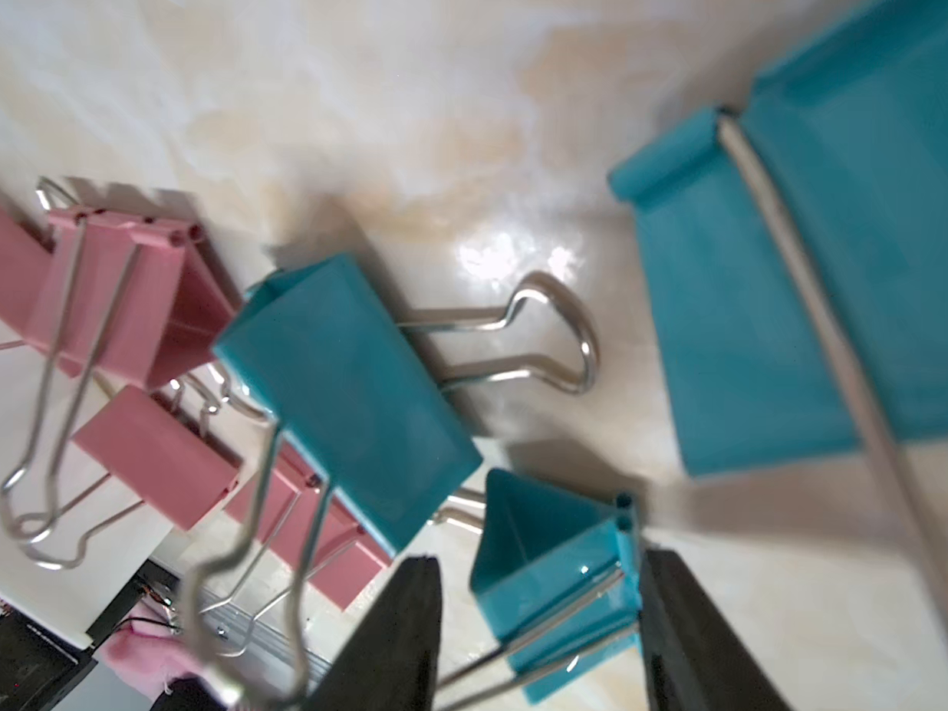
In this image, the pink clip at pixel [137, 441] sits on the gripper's left.
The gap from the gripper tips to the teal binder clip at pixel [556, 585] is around 0.2 inches.
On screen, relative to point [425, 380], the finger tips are lower.
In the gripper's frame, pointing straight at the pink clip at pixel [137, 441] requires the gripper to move down.
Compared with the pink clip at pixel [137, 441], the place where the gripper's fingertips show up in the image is lower.
